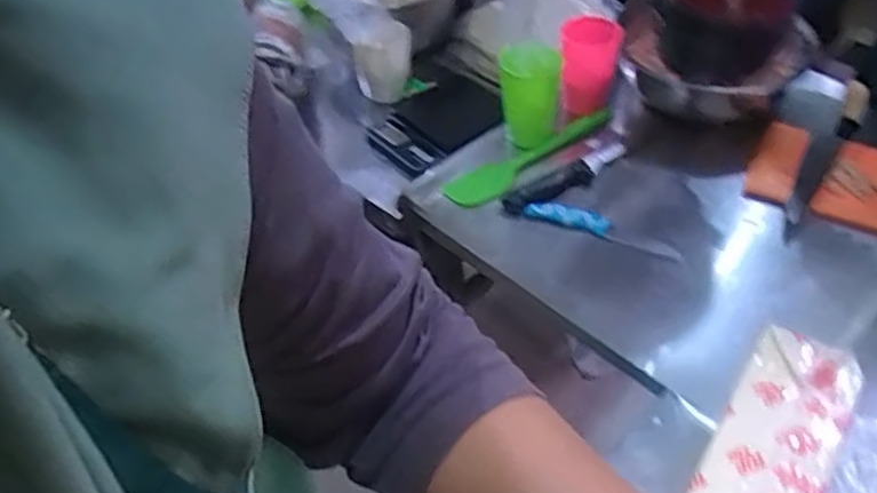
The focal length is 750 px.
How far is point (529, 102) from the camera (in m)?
0.888
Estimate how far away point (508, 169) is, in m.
0.941
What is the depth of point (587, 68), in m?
0.925
